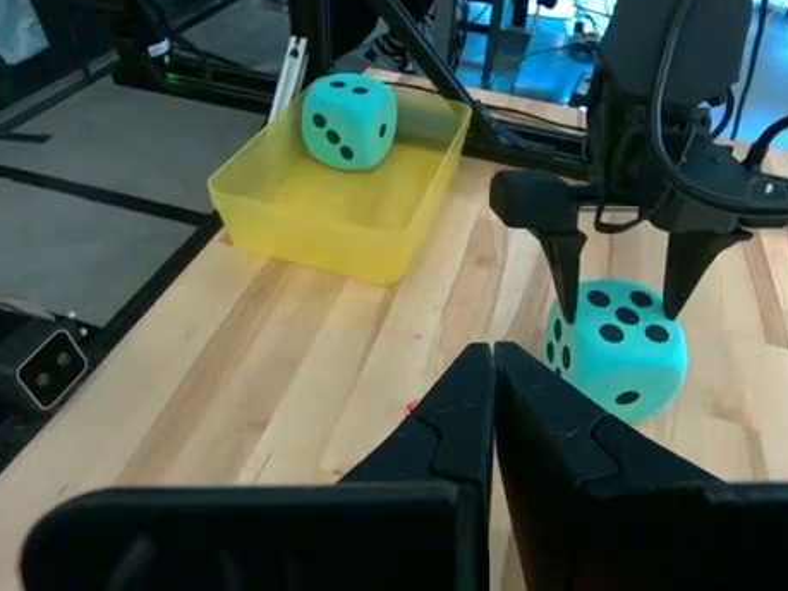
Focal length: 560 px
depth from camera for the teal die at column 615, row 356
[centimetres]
36.6 cm
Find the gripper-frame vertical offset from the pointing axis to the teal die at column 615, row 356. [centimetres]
12.0 cm down
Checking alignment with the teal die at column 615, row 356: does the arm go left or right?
right
